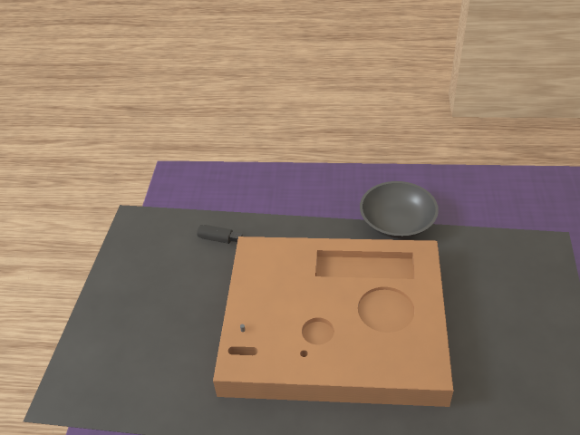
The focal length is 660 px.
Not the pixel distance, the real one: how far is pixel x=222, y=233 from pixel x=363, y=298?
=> 17.4 cm
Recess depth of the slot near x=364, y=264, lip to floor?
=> 1.0 cm
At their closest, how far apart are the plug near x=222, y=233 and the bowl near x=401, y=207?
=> 12.7 cm
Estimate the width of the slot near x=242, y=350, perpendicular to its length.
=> 0.9 cm
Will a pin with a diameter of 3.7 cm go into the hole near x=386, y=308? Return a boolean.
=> true
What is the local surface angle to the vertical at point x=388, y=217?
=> 90 deg
